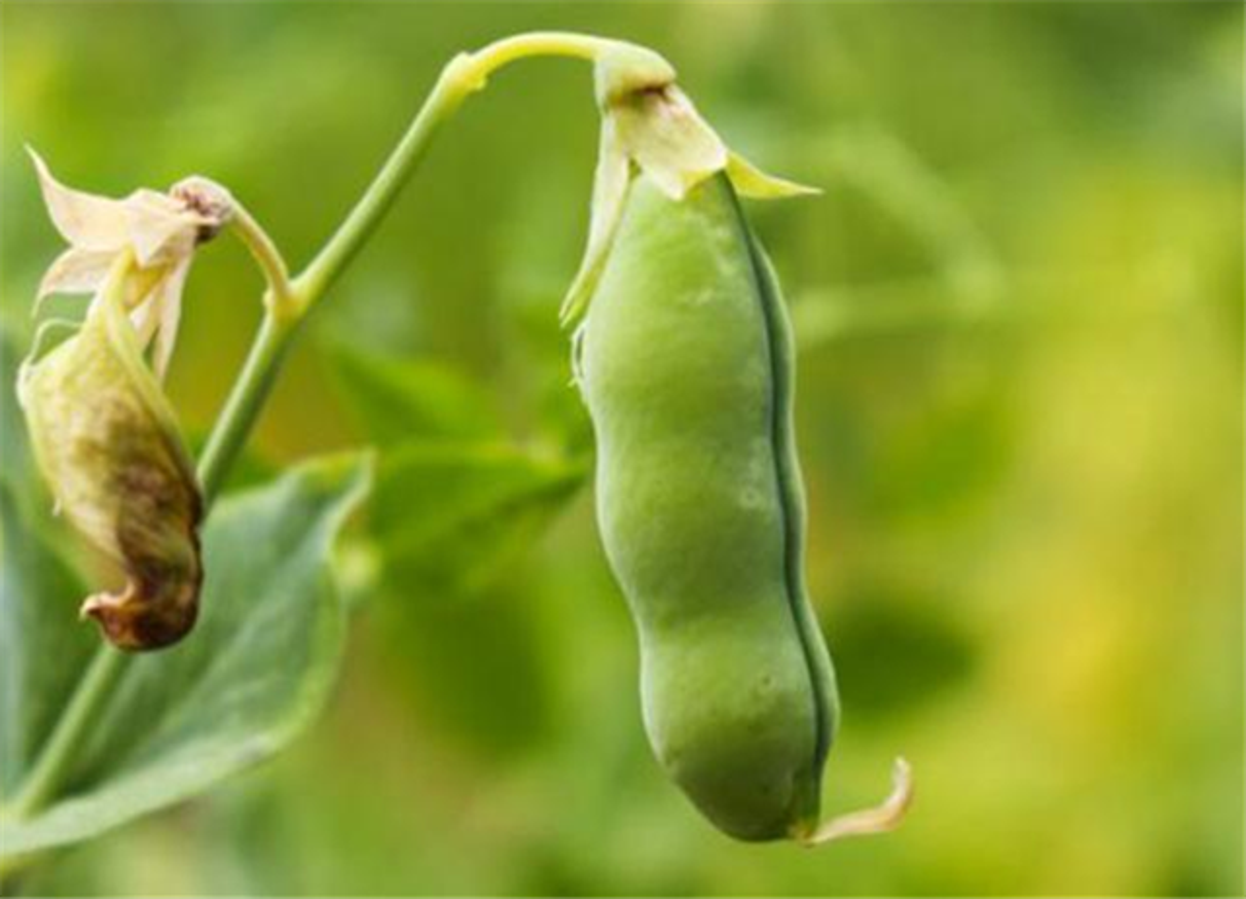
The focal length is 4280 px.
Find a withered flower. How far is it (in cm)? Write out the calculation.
Pixel: (123, 403)
Edge pixels: (111, 201), (135, 648)
Span in the image = sqrt((135 - 111)**2 + (648 - 201)**2) = 448 px
Real span ~ 2.7 cm
Depth = focal length * real span / span in the image = 4280 * 2.7 / 448 = 25.8 cm
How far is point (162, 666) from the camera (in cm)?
30.7
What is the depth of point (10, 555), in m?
0.312
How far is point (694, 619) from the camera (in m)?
0.261
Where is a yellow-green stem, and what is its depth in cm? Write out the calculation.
Pixel: (279, 341)
Edge pixels: (10, 808), (536, 32)
Span in the image = sqrt((536 - 10)**2 + (808 - 32)**2) = 937 px
Real span ~ 5.9 cm
Depth = focal length * real span / span in the image = 4280 * 5.9 / 937 = 26.9 cm
